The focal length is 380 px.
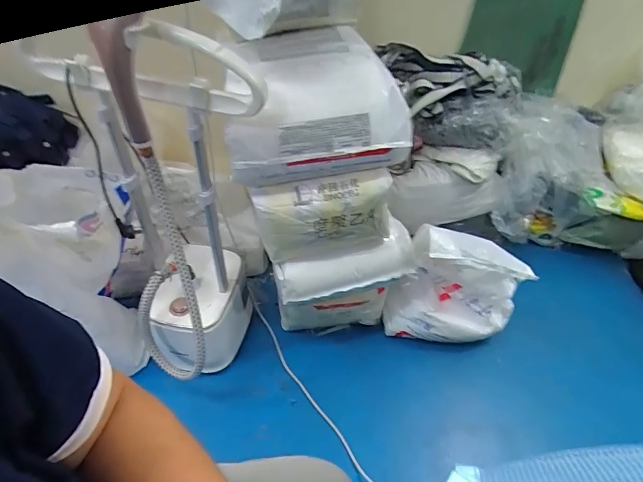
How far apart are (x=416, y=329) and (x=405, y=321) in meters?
0.043

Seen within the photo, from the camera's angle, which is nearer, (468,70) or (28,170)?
(28,170)

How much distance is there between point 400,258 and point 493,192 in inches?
14.23

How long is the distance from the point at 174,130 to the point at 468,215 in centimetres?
87.9

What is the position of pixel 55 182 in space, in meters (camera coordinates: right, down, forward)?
(-0.596, -0.132, 0.858)

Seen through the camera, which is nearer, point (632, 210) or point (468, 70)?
point (468, 70)

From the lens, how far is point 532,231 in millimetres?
1453

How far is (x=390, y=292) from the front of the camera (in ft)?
4.023

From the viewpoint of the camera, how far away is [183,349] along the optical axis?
3.286ft

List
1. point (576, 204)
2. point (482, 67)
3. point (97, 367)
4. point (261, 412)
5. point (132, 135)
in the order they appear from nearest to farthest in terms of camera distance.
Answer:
point (97, 367) → point (132, 135) → point (261, 412) → point (482, 67) → point (576, 204)

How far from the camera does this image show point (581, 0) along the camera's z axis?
4.298 feet

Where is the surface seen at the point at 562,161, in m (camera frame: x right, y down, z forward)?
(0.800, -0.263, 1.270)

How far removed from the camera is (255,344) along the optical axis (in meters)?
1.152

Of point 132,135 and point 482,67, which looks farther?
point 482,67

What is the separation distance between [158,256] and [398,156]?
2.007 ft

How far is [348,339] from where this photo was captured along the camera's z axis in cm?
119.4

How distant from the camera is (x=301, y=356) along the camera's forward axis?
1.196m

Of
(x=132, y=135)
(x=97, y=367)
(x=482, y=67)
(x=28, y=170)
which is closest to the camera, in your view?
(x=97, y=367)

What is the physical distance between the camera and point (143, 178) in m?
0.880

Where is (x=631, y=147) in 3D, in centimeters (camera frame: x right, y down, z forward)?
(107.8, -32.4, 132.8)

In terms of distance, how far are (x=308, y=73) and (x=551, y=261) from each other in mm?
1325

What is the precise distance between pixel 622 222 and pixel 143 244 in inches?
64.18

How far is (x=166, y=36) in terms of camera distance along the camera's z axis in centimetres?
56.8
